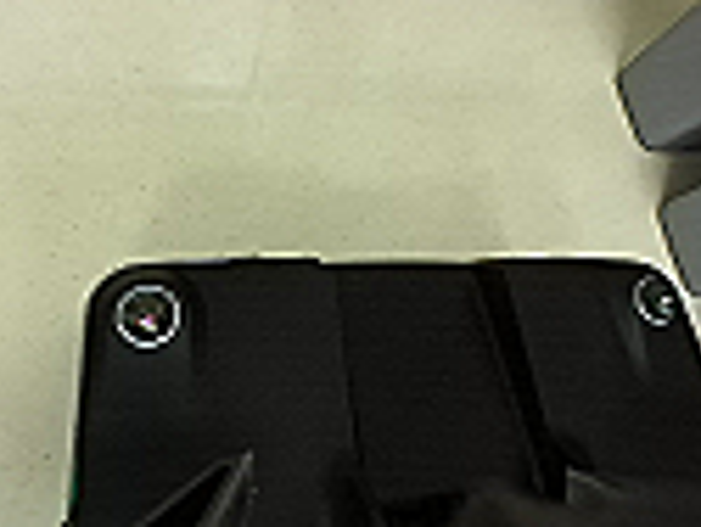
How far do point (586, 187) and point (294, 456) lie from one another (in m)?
0.830

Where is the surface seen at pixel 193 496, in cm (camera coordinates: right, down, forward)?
(-3.7, 5.4, 11.7)

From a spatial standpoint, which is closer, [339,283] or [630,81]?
[339,283]

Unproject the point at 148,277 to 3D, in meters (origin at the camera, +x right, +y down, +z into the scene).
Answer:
(-0.179, 0.012, 0.442)

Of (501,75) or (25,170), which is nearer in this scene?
(25,170)

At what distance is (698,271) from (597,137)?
1.041 feet

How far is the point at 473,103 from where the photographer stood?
98.8 centimetres

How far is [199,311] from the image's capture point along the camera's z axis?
1.479ft

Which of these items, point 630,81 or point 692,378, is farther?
point 630,81

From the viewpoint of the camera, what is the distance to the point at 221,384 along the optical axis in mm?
436

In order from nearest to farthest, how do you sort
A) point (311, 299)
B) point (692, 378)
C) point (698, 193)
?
point (311, 299)
point (692, 378)
point (698, 193)

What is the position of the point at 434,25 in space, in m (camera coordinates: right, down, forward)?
(0.165, -0.471, 1.017)

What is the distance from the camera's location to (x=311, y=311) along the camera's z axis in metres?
0.477

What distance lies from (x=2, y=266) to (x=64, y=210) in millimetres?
110

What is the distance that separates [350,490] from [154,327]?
0.215m

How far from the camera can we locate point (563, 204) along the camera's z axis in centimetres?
98.3

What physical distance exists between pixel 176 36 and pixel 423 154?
468mm

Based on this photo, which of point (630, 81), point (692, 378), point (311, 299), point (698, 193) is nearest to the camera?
point (311, 299)

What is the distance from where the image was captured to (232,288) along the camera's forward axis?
46.8cm

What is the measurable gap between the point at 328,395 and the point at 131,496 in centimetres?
17.6

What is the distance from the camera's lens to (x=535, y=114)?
102.6 centimetres

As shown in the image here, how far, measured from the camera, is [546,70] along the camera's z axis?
1069mm

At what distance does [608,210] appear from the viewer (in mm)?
1011
